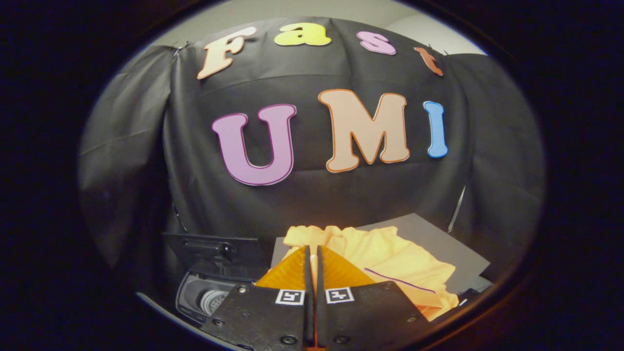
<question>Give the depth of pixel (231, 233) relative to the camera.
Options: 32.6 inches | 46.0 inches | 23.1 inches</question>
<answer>23.1 inches</answer>
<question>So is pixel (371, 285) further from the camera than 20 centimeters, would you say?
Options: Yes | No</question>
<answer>No</answer>
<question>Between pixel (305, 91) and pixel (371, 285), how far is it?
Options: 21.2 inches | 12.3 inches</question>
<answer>21.2 inches</answer>
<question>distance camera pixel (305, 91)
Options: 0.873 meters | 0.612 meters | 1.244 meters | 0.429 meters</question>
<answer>0.429 meters</answer>
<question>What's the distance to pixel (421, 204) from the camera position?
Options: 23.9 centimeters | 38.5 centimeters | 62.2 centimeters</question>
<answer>62.2 centimeters</answer>
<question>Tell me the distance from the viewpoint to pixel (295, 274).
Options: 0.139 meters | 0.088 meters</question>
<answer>0.088 meters</answer>
